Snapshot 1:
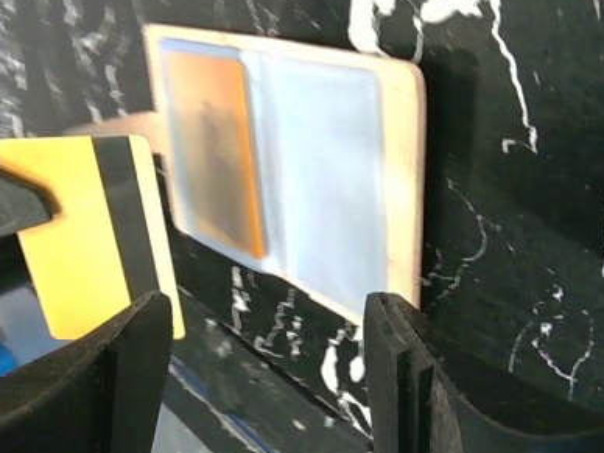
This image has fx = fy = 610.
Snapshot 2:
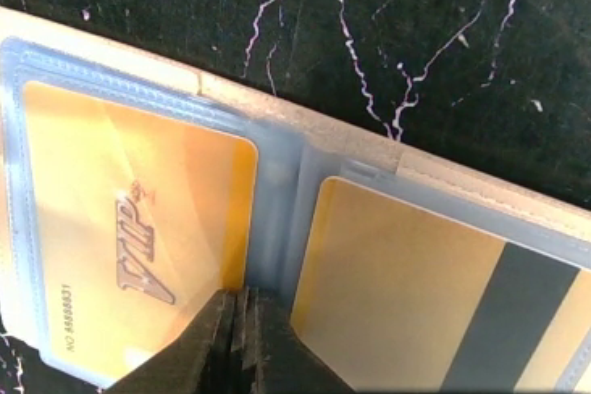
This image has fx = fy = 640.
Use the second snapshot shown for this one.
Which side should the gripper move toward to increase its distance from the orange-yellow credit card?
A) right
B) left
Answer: A
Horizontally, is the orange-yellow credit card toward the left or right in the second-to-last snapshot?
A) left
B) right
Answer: A
